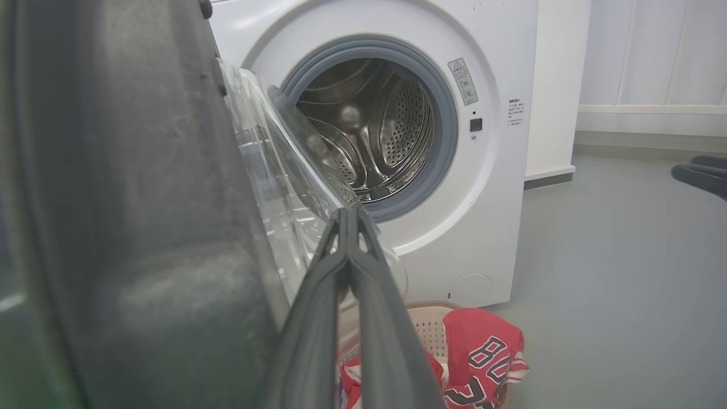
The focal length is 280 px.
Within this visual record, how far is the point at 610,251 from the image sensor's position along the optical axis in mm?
813

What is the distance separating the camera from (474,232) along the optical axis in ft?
1.910

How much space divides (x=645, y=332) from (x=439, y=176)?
1.920 feet

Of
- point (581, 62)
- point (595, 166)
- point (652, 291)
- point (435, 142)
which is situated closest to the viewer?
point (435, 142)

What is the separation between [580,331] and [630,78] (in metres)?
1.592

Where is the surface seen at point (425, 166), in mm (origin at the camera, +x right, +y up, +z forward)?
(128, 60, 563)

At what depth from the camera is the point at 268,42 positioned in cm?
42.5

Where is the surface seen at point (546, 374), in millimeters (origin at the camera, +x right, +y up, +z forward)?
(374, -361, 542)

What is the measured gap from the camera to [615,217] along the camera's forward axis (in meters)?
0.955

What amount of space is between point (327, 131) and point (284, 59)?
40.2cm

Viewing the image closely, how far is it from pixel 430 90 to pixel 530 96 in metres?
0.177

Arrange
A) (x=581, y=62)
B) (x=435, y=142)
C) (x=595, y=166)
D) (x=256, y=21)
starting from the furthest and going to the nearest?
(x=595, y=166)
(x=581, y=62)
(x=435, y=142)
(x=256, y=21)

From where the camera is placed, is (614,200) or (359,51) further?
(614,200)

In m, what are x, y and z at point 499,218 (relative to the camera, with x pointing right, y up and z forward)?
(0.288, -0.048, 0.577)

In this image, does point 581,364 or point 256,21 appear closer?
point 256,21

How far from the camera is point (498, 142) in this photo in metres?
0.510

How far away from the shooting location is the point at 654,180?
1135 mm

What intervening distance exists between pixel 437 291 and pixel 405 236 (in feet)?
0.542

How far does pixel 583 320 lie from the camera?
0.635 m

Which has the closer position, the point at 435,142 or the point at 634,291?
the point at 435,142

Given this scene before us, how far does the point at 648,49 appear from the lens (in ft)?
4.404

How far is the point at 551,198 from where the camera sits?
3.786 feet

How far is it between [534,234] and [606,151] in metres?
0.992
